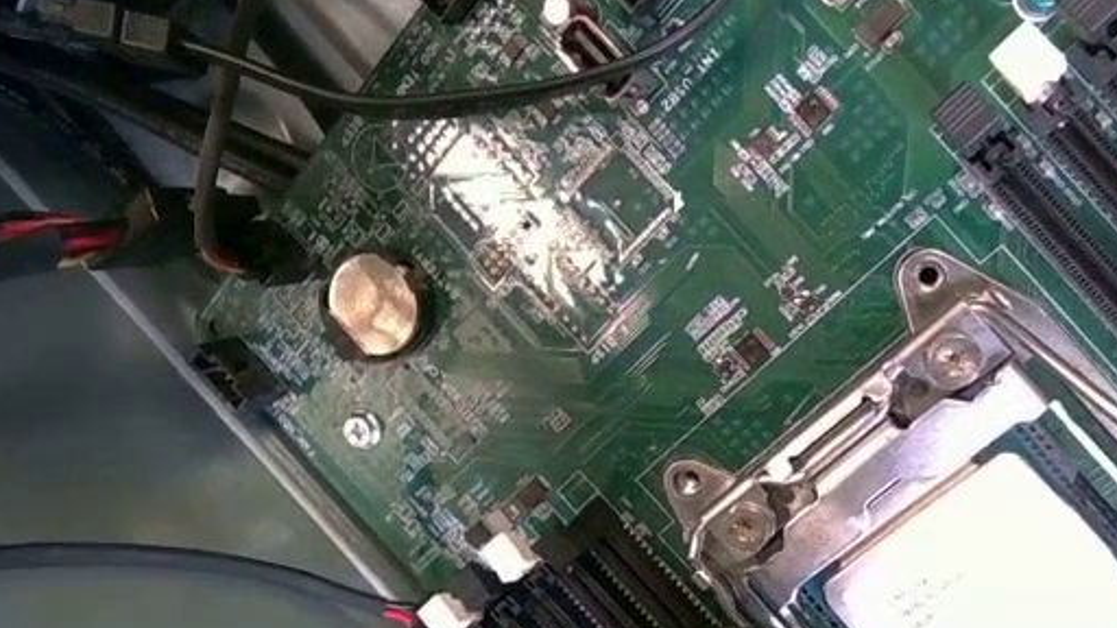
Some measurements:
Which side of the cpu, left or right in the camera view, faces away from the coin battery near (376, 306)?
Right
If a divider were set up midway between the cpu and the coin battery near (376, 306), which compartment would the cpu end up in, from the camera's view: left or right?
Right
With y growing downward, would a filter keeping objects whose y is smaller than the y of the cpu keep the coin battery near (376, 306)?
Yes
